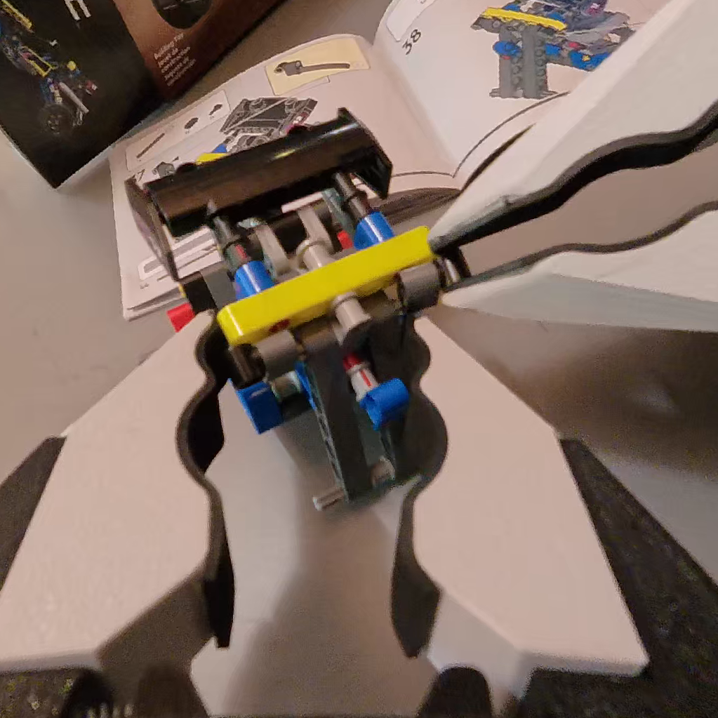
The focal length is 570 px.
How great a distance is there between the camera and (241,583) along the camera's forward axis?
0.517ft

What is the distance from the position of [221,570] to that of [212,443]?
3.6cm

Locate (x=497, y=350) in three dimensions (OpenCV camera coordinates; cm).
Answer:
(4.2, -0.2, 18.3)

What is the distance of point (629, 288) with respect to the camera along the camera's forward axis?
0.107 metres

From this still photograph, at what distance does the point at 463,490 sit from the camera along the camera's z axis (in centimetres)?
8.5

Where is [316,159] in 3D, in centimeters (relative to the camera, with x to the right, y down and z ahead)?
(-1.2, -4.9, 14.1)

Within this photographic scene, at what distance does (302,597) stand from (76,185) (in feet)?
0.716

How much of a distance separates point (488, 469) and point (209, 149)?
0.206 metres

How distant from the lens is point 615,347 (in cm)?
17.7

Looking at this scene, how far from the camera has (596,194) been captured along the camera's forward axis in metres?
0.207

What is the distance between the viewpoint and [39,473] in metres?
0.082

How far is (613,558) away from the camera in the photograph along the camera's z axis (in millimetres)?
76

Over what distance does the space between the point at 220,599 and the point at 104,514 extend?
0.020 metres

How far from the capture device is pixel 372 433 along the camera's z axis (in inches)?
6.90

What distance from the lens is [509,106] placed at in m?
0.209

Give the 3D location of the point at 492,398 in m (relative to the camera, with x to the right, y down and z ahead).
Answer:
(0.024, 0.008, 0.105)

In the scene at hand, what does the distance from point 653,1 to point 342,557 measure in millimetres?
249
